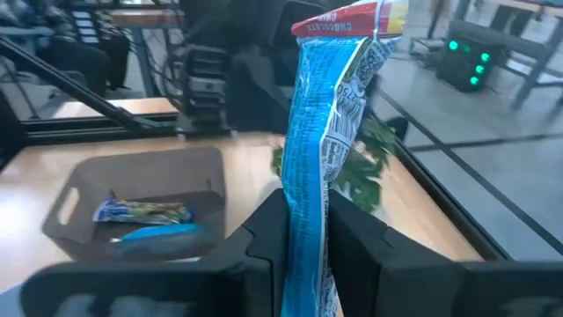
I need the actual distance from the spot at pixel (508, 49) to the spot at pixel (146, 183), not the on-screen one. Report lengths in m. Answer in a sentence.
A straight line from the spot at pixel (508, 49) to the spot at pixel (146, 183) would be 3.766 m long.

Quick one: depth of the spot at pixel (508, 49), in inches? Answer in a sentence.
In camera coordinates, the spot at pixel (508, 49) has a depth of 115.2 in.

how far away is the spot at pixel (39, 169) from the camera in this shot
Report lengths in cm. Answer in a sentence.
Along the camera's viewing axis, the spot at pixel (39, 169) is 49.3 cm out.

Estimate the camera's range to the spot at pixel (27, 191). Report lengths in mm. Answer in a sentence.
Measured from the camera, the spot at pixel (27, 191) is 449 mm away.

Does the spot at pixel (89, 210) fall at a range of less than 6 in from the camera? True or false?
false

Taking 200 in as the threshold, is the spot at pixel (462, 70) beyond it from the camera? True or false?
false

